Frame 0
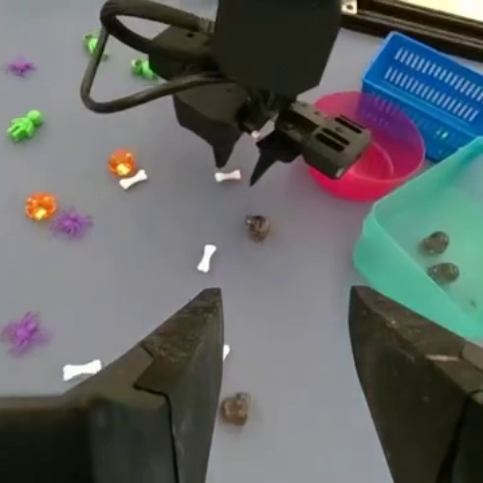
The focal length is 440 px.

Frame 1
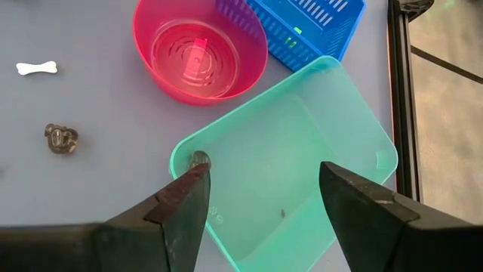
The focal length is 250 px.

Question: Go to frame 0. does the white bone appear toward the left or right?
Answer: left

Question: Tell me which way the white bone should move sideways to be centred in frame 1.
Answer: right

